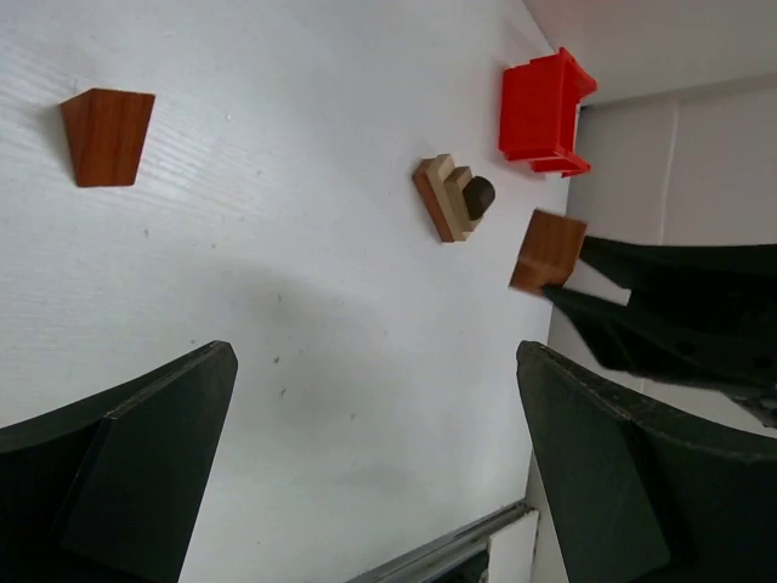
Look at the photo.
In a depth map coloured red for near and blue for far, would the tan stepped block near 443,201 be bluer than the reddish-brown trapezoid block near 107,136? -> yes
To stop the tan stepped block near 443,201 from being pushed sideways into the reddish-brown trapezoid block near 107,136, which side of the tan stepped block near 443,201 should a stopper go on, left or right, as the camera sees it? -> left
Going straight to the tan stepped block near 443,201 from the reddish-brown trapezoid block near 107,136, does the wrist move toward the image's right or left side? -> right
